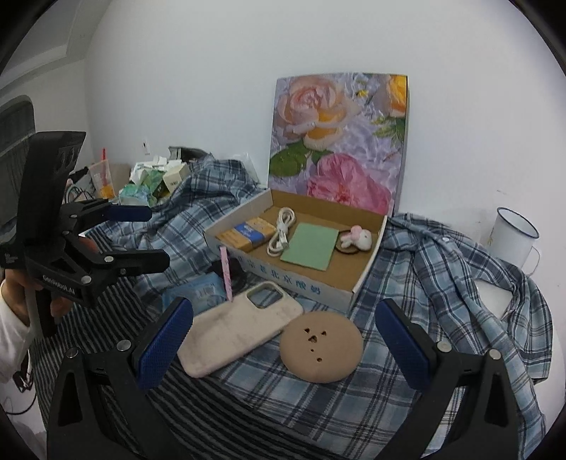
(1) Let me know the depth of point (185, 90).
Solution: 60.0 centimetres
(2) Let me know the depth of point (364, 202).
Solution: 39.8 centimetres
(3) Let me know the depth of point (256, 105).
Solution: 50.0 centimetres
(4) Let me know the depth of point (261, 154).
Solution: 57.5 centimetres
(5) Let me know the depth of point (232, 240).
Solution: 33.7 centimetres
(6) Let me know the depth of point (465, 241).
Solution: 27.5 centimetres
